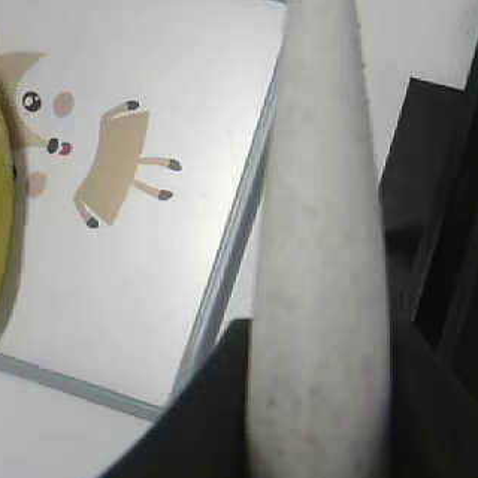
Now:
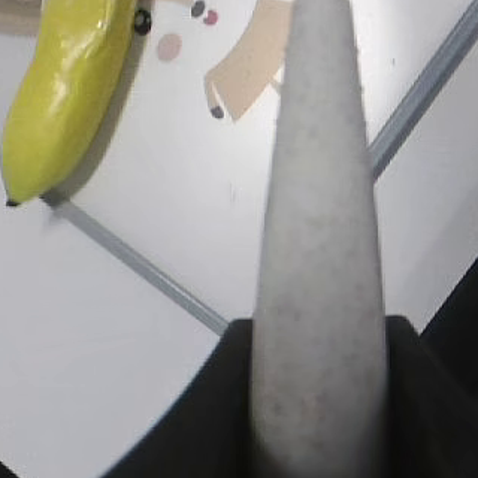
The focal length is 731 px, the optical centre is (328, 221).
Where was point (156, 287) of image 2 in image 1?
[82, 397]
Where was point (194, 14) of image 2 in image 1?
[51, 150]
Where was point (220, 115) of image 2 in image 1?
[96, 224]
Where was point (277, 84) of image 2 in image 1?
[138, 183]
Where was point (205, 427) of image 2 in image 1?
on the gripper
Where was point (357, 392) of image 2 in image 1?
moved
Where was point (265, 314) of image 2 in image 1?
moved
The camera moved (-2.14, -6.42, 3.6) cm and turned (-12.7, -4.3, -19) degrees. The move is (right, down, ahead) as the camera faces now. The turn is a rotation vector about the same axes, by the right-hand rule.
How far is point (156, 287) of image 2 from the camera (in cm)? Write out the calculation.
Match in image 1: (82, 397)
Lens distortion: small
With the camera's turn undone = (82, 397) rotated by (12.7, 4.3, 19) degrees = (129, 156)
Disparity in y = 156 - 287 = -131 px
Pixels from centre = 156 - 221 = -65 px
Depth = (focal length * move down - pixels from centre * move ahead) / disparity = (731 * (-6.42) - (-65) * 3.6) / (-131) = (-4693.02 - (-234)) / (-131) = -4459.02 / (-131) = 34.0 cm
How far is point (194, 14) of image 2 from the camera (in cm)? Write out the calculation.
Match in image 1: (51, 150)
Lens distortion: small
With the camera's turn undone = (51, 150) rotated by (12.7, 4.3, 19) degrees = (163, -96)
Disparity in y = -96 - 14 = -110 px
Pixels from centre = -96 - 221 = -317 px
Depth = (focal length * move down - pixels from centre * move ahead) / disparity = (731 * (-6.42) - (-317) * 3.6) / (-110) = (-4693.02 - (-1141.2)) / (-110) = -3551.82 / (-110) = 32.3 cm
